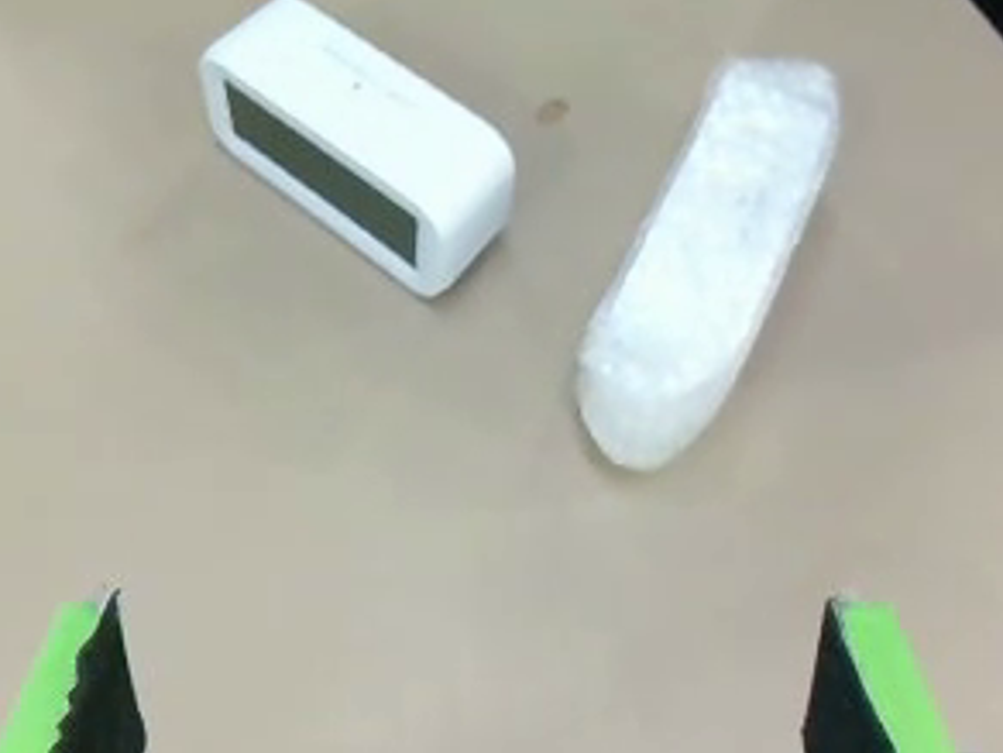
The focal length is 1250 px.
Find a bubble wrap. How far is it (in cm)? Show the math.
Location: (685, 311)
Edge pixels: (642, 226), (774, 293)
Span in the image = √((774 - 642)² + (293 - 226)²) = 148 px
True span ≈ 5.4 cm
Distance from the camera = focal length × true span / span in the image = 1250 × 5.4 / 148 = 45.6 cm
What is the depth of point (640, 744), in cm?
43.3
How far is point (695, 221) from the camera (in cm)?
45.1
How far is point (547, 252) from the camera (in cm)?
53.5
